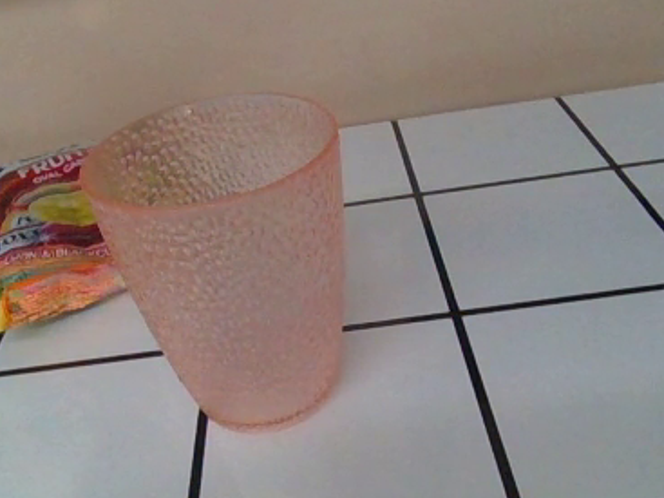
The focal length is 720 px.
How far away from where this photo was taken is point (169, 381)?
0.274 m

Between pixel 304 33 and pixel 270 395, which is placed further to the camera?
pixel 304 33

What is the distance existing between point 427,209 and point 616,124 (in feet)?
0.433

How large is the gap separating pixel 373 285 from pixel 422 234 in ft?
0.148

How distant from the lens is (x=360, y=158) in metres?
0.415

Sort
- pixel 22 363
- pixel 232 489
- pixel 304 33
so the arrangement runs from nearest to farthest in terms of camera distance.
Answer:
pixel 232 489 < pixel 22 363 < pixel 304 33

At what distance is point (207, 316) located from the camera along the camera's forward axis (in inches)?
8.22

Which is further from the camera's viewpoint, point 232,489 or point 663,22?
point 663,22

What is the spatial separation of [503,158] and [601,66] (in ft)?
0.472

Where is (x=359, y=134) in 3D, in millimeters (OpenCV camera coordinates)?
(16, -68, 442)

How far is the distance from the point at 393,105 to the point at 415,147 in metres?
0.083

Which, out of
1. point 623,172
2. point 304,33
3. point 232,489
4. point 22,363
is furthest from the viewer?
point 304,33

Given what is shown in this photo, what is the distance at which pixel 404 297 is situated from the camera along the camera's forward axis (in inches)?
11.82

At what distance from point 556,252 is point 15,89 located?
0.356 metres

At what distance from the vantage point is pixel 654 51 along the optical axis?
484 millimetres

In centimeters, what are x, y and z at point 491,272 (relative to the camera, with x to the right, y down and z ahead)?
(6.8, 1.1, 30.9)

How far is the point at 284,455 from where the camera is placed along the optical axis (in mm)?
234

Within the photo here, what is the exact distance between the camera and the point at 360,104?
48.9cm

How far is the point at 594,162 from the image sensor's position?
37.9 centimetres

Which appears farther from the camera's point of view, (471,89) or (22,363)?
(471,89)

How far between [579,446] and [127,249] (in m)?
0.152

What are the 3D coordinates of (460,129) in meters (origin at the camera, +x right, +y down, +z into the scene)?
(0.075, -0.069, 0.430)

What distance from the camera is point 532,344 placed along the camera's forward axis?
0.267 m
